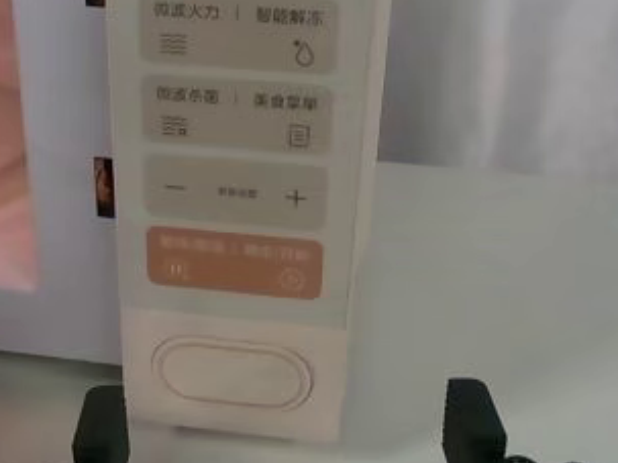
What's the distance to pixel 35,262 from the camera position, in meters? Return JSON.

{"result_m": 0.286}

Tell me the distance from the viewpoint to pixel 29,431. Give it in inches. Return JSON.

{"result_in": 12.4}

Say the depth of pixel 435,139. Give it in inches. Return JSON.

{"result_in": 25.1}

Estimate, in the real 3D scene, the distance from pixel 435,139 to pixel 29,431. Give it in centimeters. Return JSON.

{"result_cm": 41.0}

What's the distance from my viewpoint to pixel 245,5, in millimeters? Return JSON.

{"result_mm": 225}

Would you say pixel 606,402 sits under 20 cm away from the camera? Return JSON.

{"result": false}

